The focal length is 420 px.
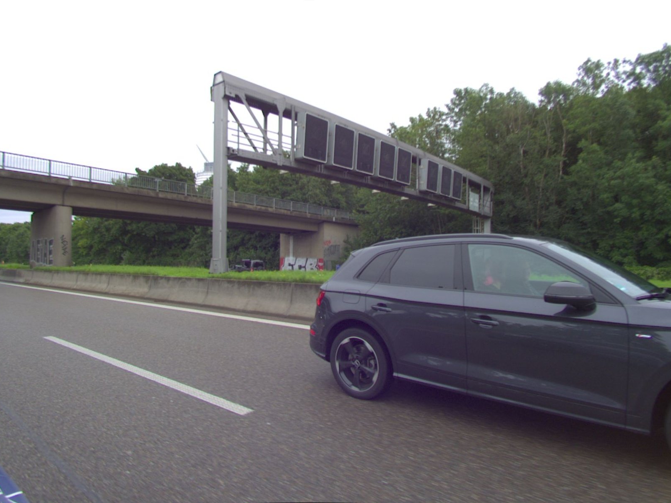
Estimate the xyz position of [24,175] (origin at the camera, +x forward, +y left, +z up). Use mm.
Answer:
(23885, 18527, 4422)

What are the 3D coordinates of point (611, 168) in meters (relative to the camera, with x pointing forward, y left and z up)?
(32.25, -20.42, 6.01)

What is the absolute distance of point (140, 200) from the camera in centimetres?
3056

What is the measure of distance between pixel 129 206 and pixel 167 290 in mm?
19768

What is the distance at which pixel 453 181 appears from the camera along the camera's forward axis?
28083 millimetres

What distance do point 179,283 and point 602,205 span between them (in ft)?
101

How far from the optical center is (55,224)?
2615cm

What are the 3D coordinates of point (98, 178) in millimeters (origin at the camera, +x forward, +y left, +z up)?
(27311, 15949, 4774)

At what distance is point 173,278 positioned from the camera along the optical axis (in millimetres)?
13314

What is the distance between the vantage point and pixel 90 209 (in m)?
28.1

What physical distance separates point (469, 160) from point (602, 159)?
30.8 ft

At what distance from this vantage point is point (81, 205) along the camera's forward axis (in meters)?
27.6

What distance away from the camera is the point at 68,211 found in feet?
86.7

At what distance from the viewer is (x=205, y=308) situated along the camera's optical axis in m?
11.5

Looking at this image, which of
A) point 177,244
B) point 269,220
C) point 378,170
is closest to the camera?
point 378,170

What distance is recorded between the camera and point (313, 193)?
55.5 metres

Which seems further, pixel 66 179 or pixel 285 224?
pixel 285 224

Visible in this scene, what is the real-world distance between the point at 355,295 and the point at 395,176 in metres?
19.0

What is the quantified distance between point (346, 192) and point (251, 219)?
1025 inches

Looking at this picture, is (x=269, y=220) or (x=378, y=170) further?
(x=269, y=220)

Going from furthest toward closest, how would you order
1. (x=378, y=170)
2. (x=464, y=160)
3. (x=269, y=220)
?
(x=269, y=220) > (x=464, y=160) > (x=378, y=170)

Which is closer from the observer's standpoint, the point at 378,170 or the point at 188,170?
the point at 378,170

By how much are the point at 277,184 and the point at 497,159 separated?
85.5ft
